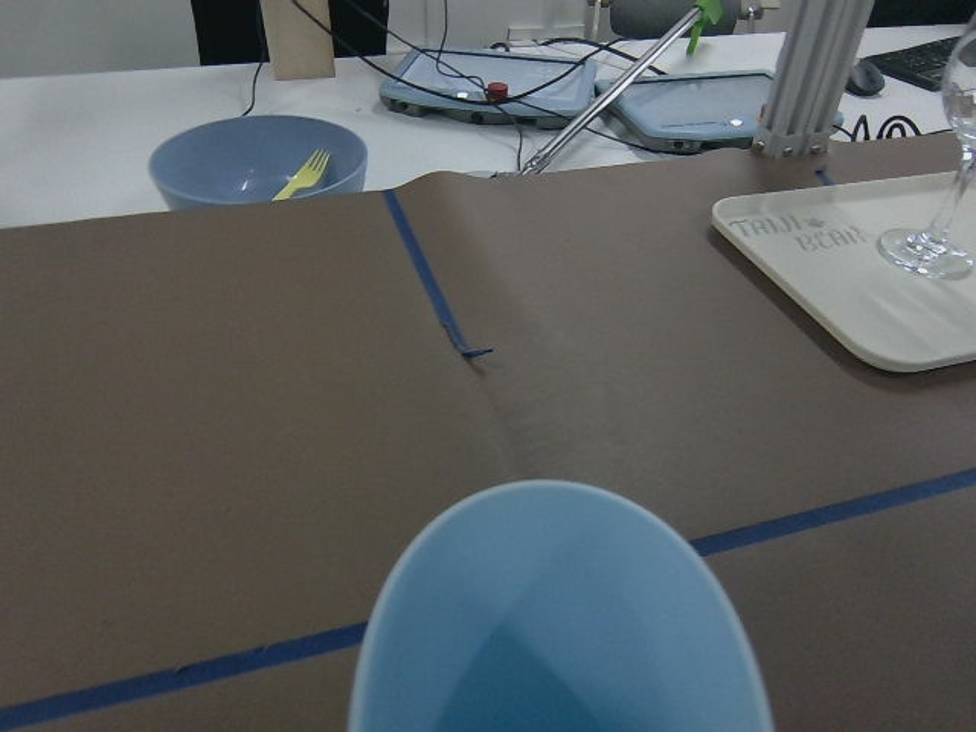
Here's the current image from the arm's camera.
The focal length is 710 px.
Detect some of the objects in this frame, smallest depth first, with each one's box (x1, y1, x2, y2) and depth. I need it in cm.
1. clear wine glass: [877, 23, 976, 279], 54.4 cm
2. white tray: [712, 174, 976, 372], 55.7 cm
3. blue bowl: [149, 116, 368, 210], 71.5 cm
4. yellow fork: [273, 148, 329, 201], 72.6 cm
5. black keyboard: [868, 37, 959, 92], 120.3 cm

